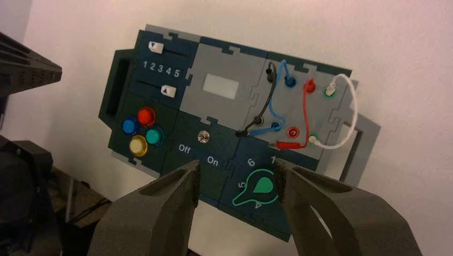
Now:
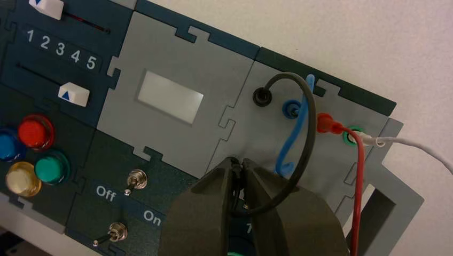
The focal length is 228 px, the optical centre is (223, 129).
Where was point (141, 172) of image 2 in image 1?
[205, 132]
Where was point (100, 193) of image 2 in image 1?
[181, 149]
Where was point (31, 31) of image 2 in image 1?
[145, 61]
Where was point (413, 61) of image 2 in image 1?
[381, 50]
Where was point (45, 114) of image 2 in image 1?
[151, 106]
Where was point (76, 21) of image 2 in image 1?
[169, 52]
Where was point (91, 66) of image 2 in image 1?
[176, 75]
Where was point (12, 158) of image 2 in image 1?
[132, 133]
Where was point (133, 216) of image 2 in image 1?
[201, 161]
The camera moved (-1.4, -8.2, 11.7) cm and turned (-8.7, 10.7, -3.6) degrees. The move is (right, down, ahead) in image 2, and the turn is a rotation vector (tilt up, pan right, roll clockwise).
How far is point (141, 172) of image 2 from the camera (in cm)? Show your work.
Match in image 1: (205, 132)
Lens distortion: small
Corrected for the turn = (205, 132) rotated by (8.7, -10.7, 3.6) degrees = (161, 94)
Parallax in y = 94 - 172 = -78 px
Pixels from centre = 94 - 129 = -35 px
Depth = (focal length × move down - pixels from centre × move ahead) / parallax = (228 × (-8.2) - (-35) × 11.7) / (-78) = (-1869.6 - (-409.5)) / (-78) = -1460.1 / (-78) = 18.7 cm
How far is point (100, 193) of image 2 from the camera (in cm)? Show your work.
Match in image 1: (181, 149)
Lens distortion: small
Corrected for the turn = (181, 149) rotated by (8.7, -10.7, 3.6) degrees = (135, 110)
Parallax in y = 110 - 193 = -83 px
Pixels from centre = 110 - 129 = -19 px
Depth = (focal length × move down - pixels from centre × move ahead) / parallax = (228 × (-8.2) - (-19) × 11.7) / (-83) = (-1869.6 - (-222.3)) / (-83) = -1647.3 / (-83) = 19.8 cm
